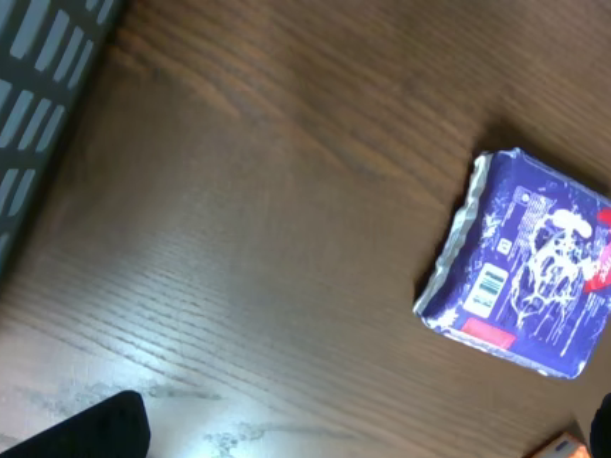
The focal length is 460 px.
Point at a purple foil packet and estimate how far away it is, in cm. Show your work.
Position in the image: (520, 295)
Opposite edges: (490, 353), (569, 178)
Size in pixels = √((569 - 490)² + (353 - 178)²) = 192 px
Physical size ≈ 12.6 cm
Depth = focal length × physical size / size in pixels = 460 × 12.6 / 192 = 30.2 cm
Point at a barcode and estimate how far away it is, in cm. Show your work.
Position in the image: (485, 292)
Opposite edges: (474, 314), (498, 267)
Size in pixels = √((498 - 474)² + (314 - 267)²) = 53 px
Physical size ≈ 3.4 cm
Depth = focal length × physical size / size in pixels = 460 × 3.4 / 53 = 29.5 cm
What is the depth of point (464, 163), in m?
0.340
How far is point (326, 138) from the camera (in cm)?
31.5
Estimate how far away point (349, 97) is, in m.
0.314
